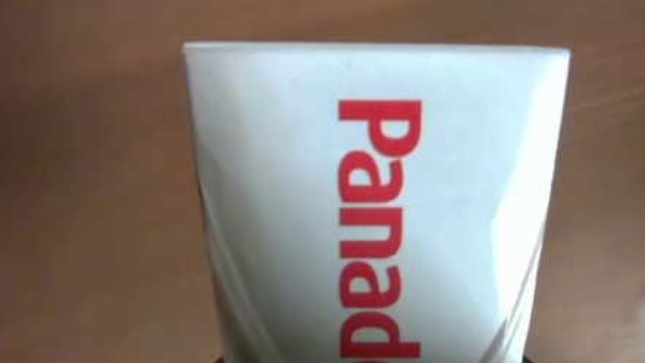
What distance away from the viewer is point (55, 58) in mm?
281

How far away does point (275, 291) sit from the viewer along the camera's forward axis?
0.224ft

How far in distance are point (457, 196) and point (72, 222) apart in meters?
0.261

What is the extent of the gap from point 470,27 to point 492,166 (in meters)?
0.241

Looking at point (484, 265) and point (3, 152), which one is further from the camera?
point (3, 152)

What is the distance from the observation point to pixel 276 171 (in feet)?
0.213

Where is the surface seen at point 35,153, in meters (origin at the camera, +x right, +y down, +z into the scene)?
(-0.154, -0.015, 0.277)

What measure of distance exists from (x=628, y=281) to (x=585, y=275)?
0.027 meters

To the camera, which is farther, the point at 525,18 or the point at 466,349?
the point at 525,18

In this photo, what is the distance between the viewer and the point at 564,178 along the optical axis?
0.880 feet

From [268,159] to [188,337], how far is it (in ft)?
0.755

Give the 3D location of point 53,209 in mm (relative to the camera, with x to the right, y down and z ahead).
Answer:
(-144, 16, 274)

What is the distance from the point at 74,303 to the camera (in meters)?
0.270

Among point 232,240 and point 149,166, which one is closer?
point 232,240

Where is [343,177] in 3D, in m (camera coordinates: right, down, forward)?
(0.003, -0.001, 0.064)

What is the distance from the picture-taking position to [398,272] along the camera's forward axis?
66mm

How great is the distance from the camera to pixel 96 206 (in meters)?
0.274

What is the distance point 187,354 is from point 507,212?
0.243 m

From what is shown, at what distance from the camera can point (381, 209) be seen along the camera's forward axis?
0.211 feet

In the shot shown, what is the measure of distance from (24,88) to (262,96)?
0.268 m

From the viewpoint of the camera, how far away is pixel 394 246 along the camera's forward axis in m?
0.065
